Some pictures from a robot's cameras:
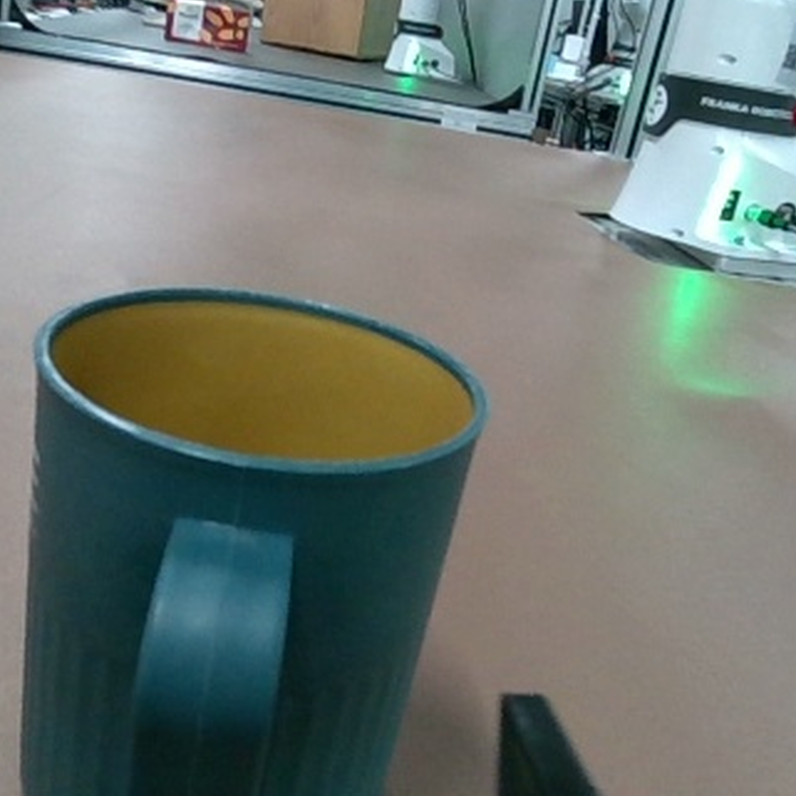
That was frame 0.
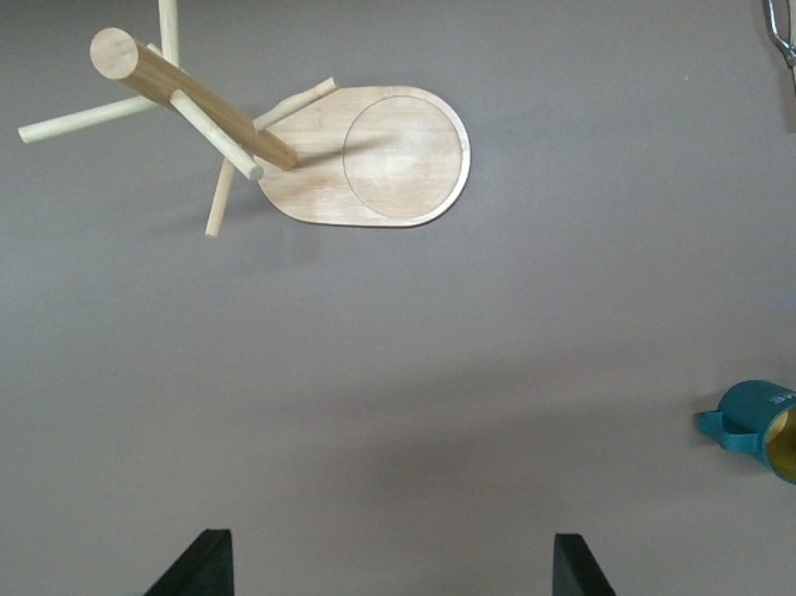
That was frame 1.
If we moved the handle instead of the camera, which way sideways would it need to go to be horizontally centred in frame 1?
Left

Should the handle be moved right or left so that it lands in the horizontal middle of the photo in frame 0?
Right

